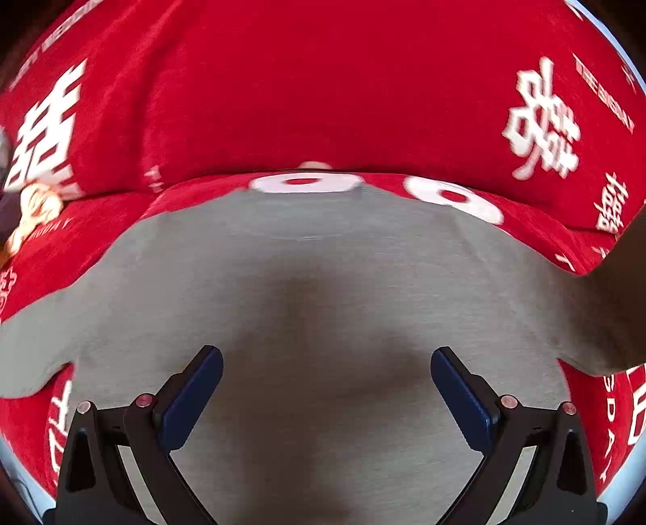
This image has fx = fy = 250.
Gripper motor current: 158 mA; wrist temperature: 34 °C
What's the 3D distance the red sofa cover at (283, 93) to the point at (462, 248)? I need it in millimetres.
Answer: 242 mm
Is distance camera to the point at (462, 248) smaller than 380 mm? True or false?
Answer: true
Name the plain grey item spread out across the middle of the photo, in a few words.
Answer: A long-sleeved top
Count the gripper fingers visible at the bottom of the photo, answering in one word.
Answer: Two
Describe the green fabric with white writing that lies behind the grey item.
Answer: The fabric with white writing is red, not green.
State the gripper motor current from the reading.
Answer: The gripper motor current is 158 mA.
When you look at this picture and think about how far things are from the camera, which would you say is nearer, the point at (185, 392) or the point at (347, 200)?
Answer: the point at (185, 392)
Tell me the distance from the viewpoint to the red sofa cover at (283, 93). I need it in millimetres.
Answer: 211 mm
